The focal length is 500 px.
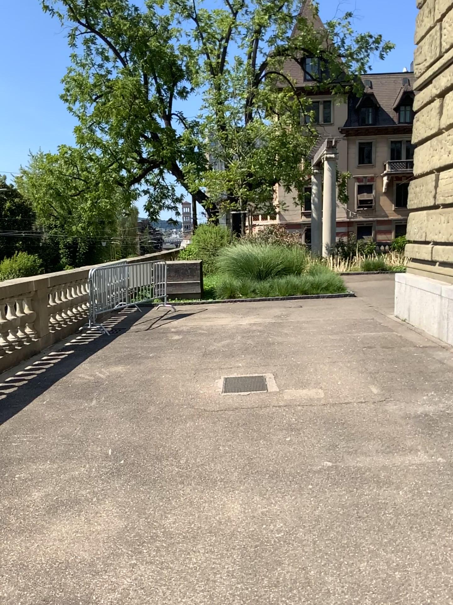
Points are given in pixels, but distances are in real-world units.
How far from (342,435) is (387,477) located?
69 cm

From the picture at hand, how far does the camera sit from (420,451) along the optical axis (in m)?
3.33

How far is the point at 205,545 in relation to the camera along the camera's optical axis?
2.48 metres

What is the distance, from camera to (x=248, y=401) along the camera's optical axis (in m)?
4.64

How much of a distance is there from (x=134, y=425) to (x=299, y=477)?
1.66 meters

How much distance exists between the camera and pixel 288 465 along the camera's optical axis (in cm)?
328

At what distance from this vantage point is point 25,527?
2.74 m

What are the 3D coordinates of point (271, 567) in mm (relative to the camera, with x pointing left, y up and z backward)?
(-208, -1231, -2273)

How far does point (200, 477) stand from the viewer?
3.21 m

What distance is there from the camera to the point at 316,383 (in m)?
4.95

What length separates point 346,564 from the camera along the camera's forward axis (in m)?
2.26

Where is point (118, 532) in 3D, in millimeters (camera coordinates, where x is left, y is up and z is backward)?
(569, -1246, -2646)

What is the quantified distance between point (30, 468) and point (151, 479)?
88 centimetres

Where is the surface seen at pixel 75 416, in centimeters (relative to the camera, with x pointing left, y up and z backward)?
(134, -107, -447)

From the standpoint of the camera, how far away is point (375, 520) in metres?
2.61
